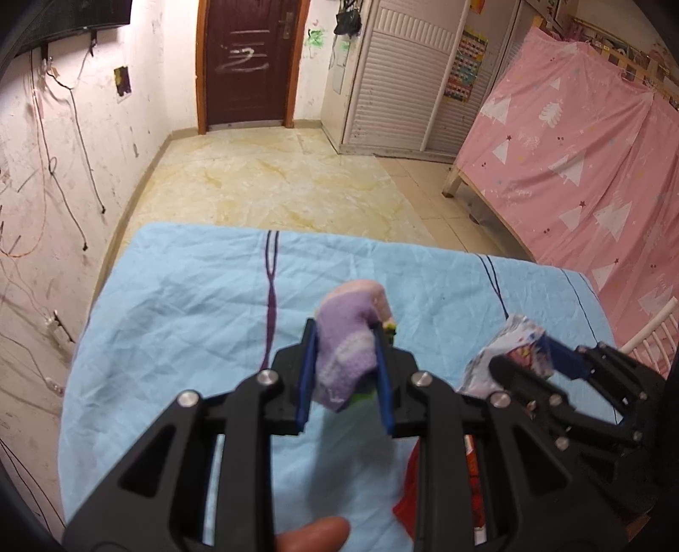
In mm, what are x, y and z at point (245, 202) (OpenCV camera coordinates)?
(-556, -377, 1389)

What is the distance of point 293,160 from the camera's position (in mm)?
1767

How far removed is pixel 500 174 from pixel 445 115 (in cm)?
95.6

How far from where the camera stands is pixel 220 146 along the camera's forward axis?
1789 mm

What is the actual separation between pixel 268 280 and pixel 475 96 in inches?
101.32

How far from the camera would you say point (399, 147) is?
6.712ft

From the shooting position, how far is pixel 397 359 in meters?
0.090

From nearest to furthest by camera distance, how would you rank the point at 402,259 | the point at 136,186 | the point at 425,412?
1. the point at 425,412
2. the point at 402,259
3. the point at 136,186

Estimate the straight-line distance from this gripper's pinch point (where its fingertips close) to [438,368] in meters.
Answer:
0.080

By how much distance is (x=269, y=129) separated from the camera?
2096 mm

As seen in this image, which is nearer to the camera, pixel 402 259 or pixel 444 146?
pixel 402 259

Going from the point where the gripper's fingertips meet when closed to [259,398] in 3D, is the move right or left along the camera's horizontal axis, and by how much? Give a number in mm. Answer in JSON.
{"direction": "left", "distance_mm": 25}

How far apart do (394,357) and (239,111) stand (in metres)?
2.533

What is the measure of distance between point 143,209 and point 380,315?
1.702 m

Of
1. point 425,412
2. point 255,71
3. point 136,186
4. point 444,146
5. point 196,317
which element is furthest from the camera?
point 444,146

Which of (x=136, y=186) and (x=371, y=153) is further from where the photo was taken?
(x=371, y=153)

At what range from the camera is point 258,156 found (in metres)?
1.748

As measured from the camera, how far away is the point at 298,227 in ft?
4.364

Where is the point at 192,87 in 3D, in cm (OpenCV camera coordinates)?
(-128.8, -154.5, 155.0)

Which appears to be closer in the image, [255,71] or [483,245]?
[483,245]

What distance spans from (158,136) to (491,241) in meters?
2.649

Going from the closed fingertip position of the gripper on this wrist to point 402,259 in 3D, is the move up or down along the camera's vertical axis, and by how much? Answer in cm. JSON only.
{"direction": "up", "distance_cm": 4.3}

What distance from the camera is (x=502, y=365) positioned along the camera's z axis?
123 mm

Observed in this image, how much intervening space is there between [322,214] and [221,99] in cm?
156.4

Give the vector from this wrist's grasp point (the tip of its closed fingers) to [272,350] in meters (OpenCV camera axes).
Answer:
(-0.043, 0.016, 0.021)

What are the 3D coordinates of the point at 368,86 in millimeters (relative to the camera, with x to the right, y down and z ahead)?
(183, -1302, 1534)

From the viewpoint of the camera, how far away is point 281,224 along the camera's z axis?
4.338ft
